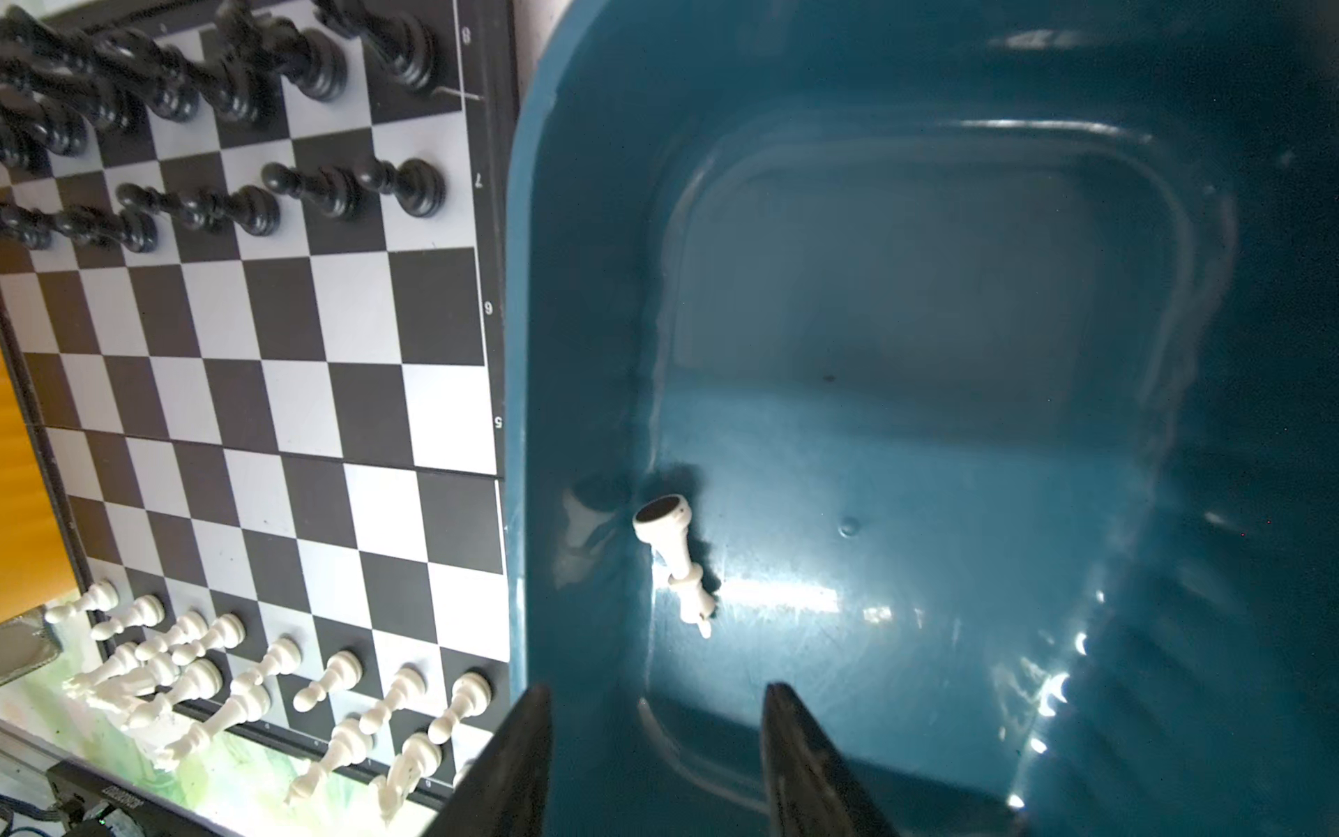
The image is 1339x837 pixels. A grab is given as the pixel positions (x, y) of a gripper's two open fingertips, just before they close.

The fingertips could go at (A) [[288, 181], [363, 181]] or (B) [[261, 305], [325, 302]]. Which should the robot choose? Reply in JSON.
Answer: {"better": "A", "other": "misses"}

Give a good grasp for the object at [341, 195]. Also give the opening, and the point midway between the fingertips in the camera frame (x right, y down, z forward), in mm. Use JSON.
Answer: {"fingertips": [[309, 126], [345, 246]], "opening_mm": 35, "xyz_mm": [-108, -79, 154]}

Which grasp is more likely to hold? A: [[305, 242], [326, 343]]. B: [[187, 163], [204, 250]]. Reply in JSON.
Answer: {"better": "B", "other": "misses"}

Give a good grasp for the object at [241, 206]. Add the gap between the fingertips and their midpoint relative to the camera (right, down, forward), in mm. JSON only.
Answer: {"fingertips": [[209, 153], [228, 253]], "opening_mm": 31, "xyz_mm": [-158, -82, 170]}

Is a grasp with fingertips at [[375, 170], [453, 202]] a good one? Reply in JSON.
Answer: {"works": true}

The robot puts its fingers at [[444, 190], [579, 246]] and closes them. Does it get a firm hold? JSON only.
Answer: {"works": false, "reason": "misses"}

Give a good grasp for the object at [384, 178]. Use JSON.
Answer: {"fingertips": [[354, 162], [476, 213]]}

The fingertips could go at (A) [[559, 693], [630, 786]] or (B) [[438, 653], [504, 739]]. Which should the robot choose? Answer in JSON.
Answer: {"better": "B", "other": "misses"}

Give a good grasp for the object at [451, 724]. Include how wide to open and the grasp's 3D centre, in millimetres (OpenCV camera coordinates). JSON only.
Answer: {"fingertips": [[441, 663], [495, 732]], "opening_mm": 34, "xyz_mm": [-75, 96, 188]}

